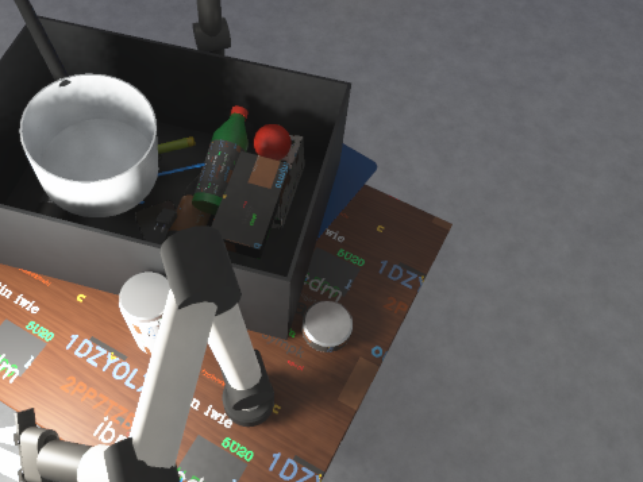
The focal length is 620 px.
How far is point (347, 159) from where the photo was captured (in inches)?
50.19

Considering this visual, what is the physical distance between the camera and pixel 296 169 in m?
1.171

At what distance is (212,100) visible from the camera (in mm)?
1195

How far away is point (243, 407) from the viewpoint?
902 millimetres

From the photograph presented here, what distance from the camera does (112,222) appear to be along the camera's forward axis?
45.65 inches

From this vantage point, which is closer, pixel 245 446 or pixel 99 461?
pixel 99 461

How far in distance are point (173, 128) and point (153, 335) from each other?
505 millimetres

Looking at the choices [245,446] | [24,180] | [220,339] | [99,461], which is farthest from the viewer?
[24,180]

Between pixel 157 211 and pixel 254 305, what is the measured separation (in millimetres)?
322

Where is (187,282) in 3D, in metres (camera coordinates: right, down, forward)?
(-0.122, 0.038, 0.563)

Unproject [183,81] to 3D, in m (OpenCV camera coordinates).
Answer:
(-0.261, -0.301, 1.170)

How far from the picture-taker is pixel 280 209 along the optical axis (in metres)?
1.078

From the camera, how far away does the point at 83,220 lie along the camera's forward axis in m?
1.157

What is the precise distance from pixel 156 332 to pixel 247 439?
22.3 cm

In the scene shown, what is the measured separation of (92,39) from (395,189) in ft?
3.784

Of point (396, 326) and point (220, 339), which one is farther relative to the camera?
point (396, 326)

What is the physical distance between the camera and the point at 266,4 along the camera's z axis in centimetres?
248.1
